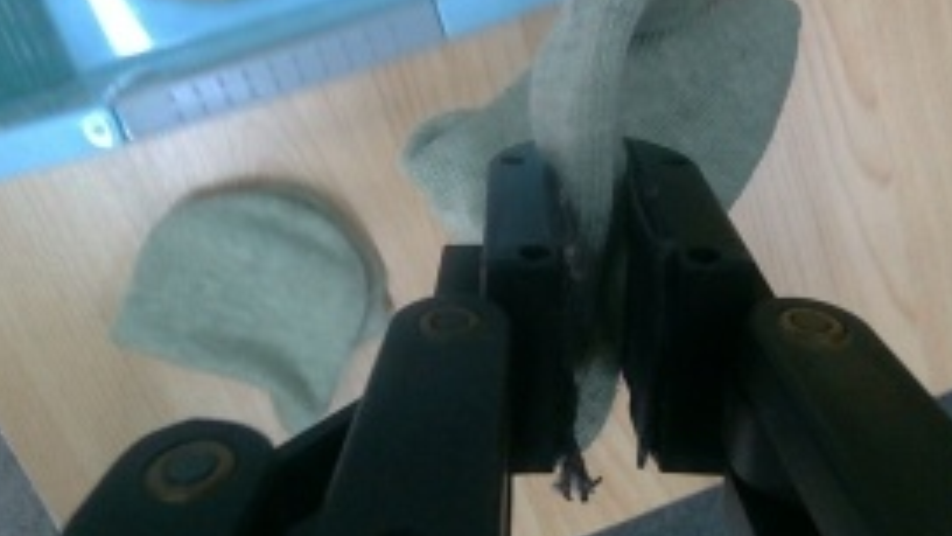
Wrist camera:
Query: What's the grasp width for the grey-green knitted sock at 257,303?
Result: Just about 7.9 centimetres.
